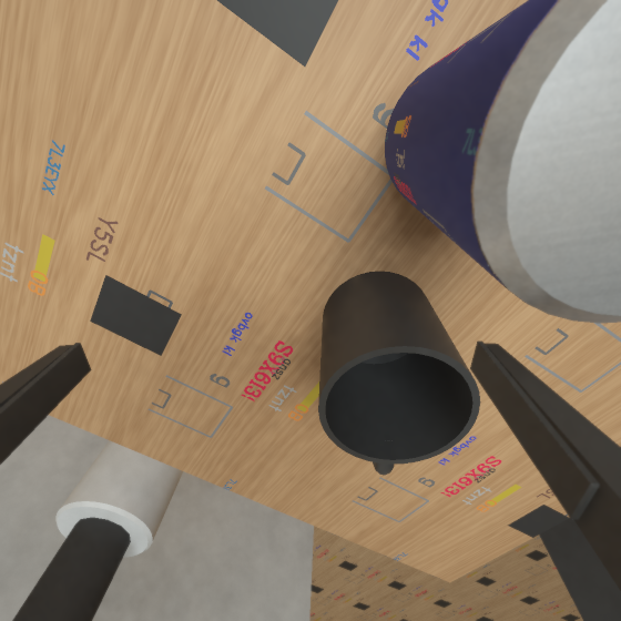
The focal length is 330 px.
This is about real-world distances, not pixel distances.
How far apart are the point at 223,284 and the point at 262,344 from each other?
4.8 cm

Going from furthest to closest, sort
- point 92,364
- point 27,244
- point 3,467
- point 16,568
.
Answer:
point 3,467
point 16,568
point 92,364
point 27,244

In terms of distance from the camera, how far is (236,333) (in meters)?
0.219

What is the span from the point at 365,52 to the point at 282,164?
60mm

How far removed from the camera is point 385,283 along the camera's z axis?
17.7 cm

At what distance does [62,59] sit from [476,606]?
2.647m

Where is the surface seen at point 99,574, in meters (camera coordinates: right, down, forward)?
(-0.173, 0.216, 0.270)

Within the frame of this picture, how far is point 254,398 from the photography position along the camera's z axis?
9.67 inches

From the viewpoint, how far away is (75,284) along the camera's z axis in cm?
20.8

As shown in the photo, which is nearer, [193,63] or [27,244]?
[193,63]

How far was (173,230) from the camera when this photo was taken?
18.8 centimetres

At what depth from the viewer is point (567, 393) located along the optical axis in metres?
0.227

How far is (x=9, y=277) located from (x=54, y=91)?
119 millimetres

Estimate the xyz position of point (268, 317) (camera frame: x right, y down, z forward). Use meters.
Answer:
(-0.027, 0.005, 0.212)

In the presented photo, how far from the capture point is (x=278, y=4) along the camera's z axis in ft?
0.458

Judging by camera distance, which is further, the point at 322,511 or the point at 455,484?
the point at 322,511

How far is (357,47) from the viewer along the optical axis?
14.5 centimetres

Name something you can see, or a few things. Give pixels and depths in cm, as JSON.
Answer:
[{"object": "can", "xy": [525, 153], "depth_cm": 5.3}, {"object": "mug", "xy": [392, 387], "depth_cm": 19.7}]
